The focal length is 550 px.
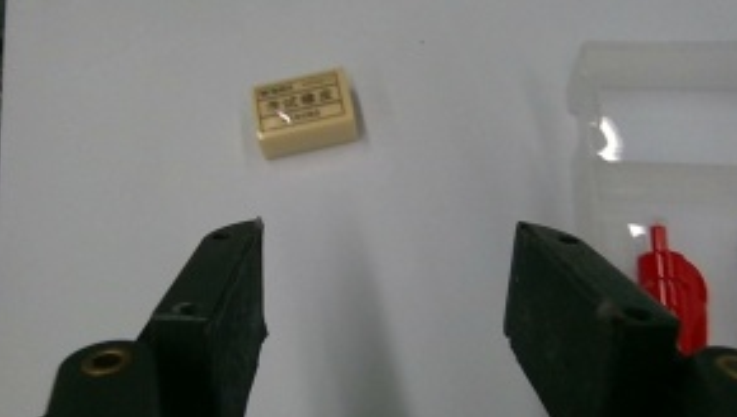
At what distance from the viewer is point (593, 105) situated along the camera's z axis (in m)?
0.176

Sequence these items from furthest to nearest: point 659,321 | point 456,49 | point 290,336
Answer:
point 456,49
point 290,336
point 659,321

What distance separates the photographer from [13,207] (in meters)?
0.185

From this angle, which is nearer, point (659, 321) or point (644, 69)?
point (659, 321)

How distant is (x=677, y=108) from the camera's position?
18.5 centimetres

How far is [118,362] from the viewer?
0.064m

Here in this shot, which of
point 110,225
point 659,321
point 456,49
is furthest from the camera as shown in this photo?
point 456,49

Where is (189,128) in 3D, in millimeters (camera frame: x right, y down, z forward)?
(-64, -29, 194)

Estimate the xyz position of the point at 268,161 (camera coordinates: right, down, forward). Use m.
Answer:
(-0.034, -0.016, 0.186)

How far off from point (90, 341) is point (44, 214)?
0.169 ft

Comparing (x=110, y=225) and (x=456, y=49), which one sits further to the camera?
(x=456, y=49)

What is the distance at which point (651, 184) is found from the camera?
16.6cm

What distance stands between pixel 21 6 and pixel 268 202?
15.3cm

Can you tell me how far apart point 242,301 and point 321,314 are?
78mm

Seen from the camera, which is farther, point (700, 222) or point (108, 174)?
point (108, 174)

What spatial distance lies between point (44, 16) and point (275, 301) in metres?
0.166

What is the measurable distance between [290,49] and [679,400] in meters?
0.175

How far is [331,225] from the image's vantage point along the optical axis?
0.174m

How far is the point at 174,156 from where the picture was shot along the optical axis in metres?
0.190

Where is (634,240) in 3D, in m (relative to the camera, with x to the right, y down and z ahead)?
(0.076, 0.009, 0.164)

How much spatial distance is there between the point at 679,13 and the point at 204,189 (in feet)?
0.578

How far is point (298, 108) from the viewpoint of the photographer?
0.179m

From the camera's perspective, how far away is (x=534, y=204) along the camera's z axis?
0.173 m
